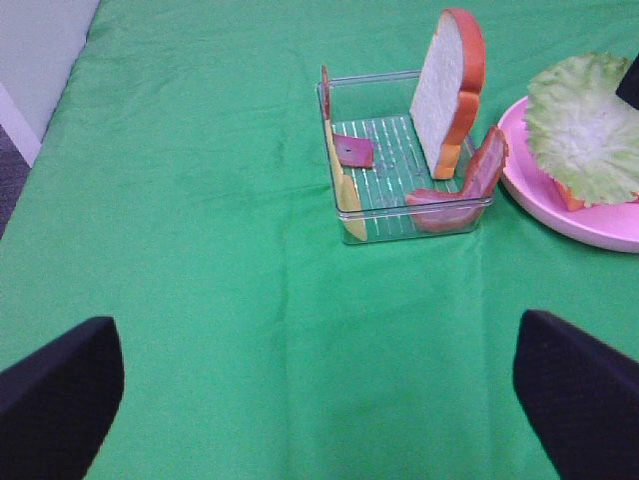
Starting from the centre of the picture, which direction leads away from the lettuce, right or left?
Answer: Left
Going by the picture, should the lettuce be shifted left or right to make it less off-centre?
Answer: Left
